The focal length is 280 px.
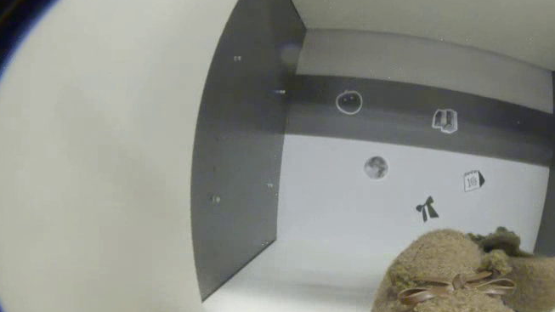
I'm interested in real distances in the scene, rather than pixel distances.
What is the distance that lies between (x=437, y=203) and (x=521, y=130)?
23.6cm

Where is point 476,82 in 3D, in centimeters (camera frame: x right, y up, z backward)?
(34.3, 17.2, -38.6)

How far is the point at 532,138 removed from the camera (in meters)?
0.340

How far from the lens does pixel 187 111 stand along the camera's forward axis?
8.72 inches

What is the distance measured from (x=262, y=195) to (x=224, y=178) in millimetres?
129

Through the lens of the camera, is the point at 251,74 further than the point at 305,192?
No

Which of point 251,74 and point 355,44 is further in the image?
point 355,44

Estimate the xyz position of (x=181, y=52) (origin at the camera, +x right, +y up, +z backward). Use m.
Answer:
(-0.083, 0.093, -0.195)

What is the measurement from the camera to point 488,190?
14.61 inches

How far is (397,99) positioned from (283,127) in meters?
0.207

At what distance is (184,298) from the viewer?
8.16 inches

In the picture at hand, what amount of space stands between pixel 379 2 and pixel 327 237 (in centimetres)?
47.1

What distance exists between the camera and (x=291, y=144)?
1.614ft

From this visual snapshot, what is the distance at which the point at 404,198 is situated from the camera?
0.424m

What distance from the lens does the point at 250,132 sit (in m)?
0.360

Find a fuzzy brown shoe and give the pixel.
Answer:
(444, 286)

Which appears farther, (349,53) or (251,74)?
(349,53)

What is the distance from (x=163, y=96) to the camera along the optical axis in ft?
0.621
